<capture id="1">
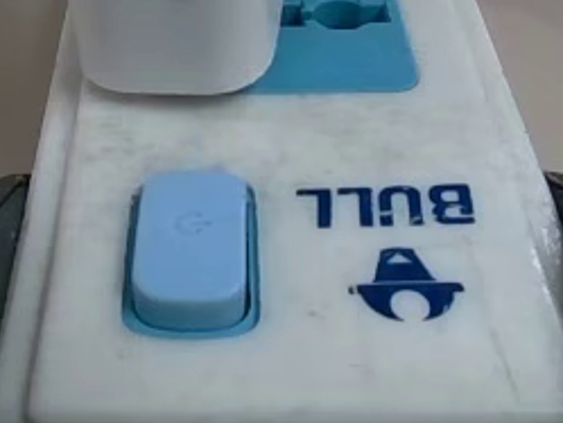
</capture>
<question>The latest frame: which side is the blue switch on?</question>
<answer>left</answer>
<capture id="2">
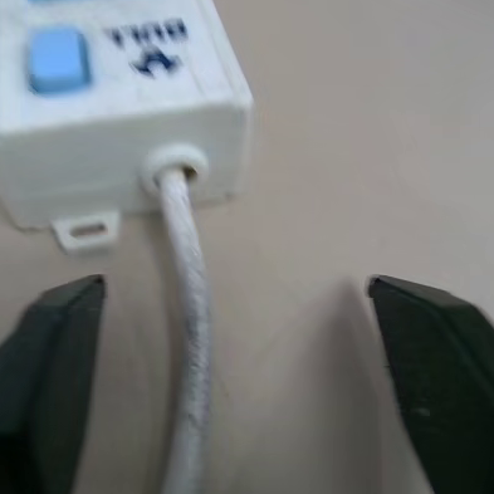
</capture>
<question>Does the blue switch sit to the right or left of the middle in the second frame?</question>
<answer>left</answer>
